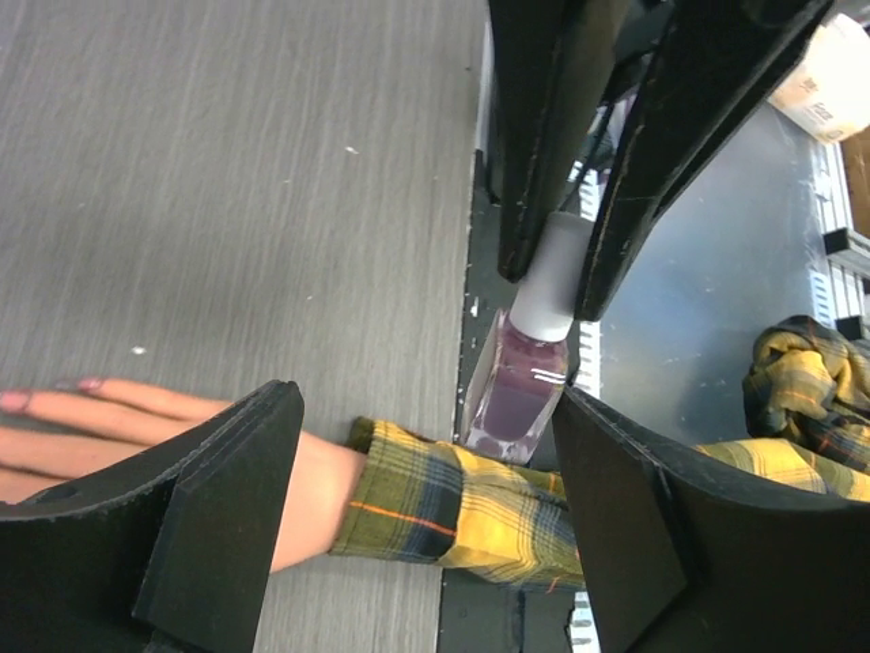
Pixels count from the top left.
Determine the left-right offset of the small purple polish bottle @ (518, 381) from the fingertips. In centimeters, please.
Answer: right 2.4 cm
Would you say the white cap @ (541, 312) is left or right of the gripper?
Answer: right
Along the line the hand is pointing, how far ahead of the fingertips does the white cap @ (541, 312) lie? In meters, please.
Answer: 0.006 m
